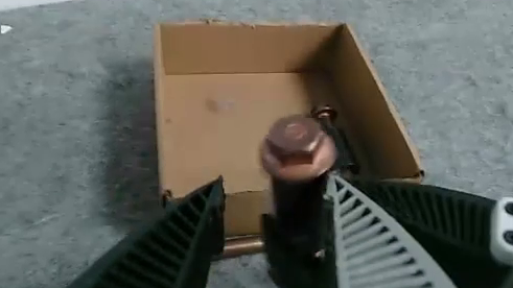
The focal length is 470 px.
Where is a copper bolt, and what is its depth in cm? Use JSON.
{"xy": [299, 153], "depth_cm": 12.5}
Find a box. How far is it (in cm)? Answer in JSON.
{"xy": [227, 78], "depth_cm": 38.5}
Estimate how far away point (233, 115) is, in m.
0.356
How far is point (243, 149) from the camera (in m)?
0.333
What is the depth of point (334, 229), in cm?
10.4
